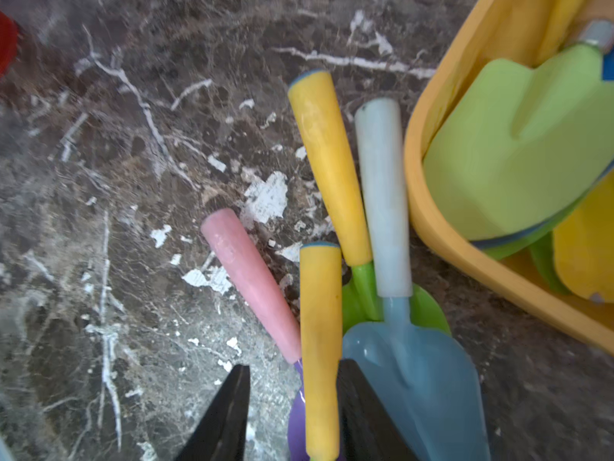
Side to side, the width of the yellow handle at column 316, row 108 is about 2.2 centimetres.
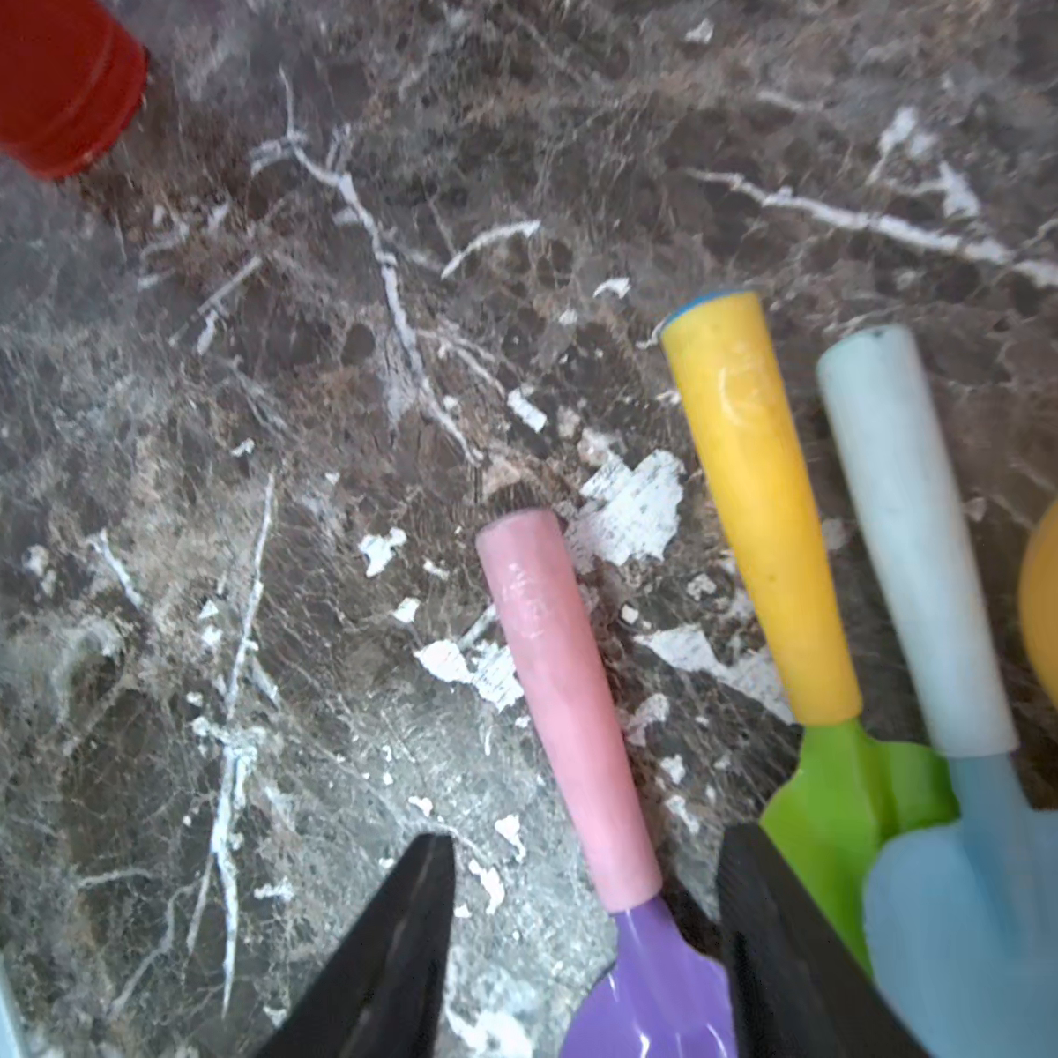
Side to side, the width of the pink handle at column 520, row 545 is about 2.2 centimetres.
